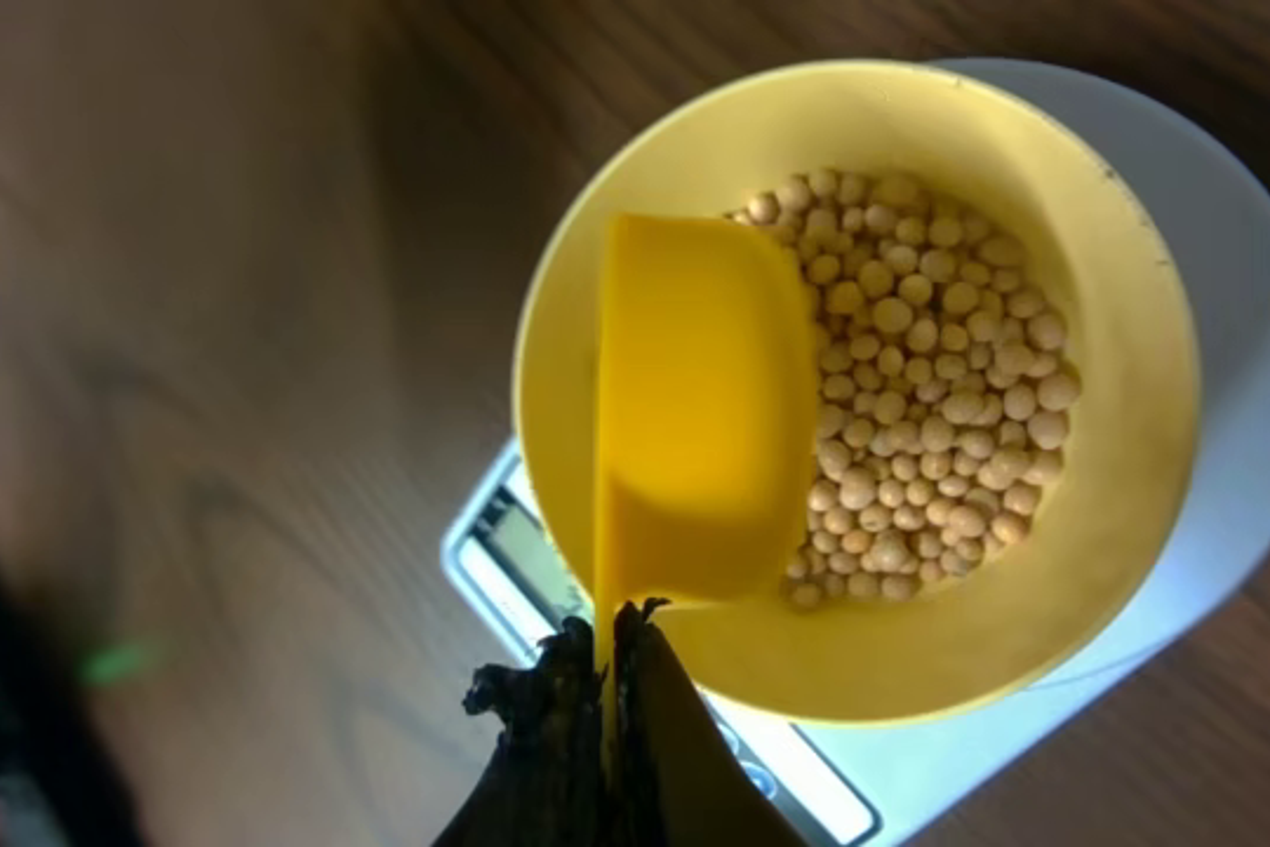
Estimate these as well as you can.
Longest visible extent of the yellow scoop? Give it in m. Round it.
close to 0.05 m

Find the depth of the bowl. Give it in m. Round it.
Around 0.15 m.

